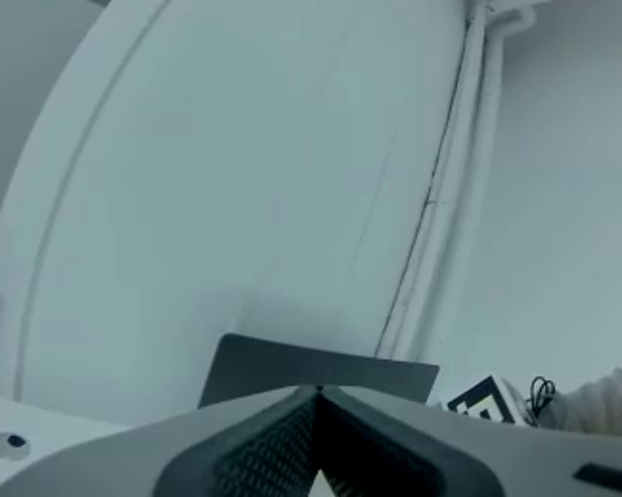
Input: If you measured straight from point (x=155, y=289) to point (x=416, y=6) with a ruler, what would you get in cm? Reply in plain English.
Output: Between point (x=155, y=289) and point (x=416, y=6), the distance is 141.8cm.
Input: How distant is point (x=498, y=325) from point (x=98, y=379) in cm? Reply in plain English.
Output: Point (x=98, y=379) and point (x=498, y=325) sit about 121.5cm from each other.
Input: Estimate the distance between the camera and point (x=98, y=379). Report lengths in cm. Reply in plain English.
Output: In camera coordinates, point (x=98, y=379) has a depth of 51.7cm.
Input: Give me the range from the camera to point (x=155, y=289). Report lengths in cm. Reply in plain English.
Output: In camera coordinates, point (x=155, y=289) has a depth of 57.6cm.
